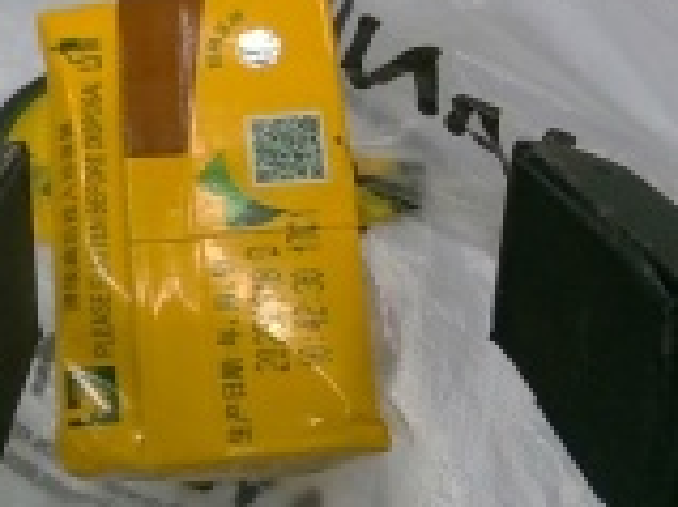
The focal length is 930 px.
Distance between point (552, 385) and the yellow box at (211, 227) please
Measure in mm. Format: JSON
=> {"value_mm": 44}
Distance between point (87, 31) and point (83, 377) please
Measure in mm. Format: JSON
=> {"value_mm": 46}
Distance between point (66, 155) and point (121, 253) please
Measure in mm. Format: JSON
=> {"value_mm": 15}
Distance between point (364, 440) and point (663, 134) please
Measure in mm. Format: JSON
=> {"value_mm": 134}
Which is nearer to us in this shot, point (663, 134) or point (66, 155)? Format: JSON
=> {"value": "point (66, 155)"}
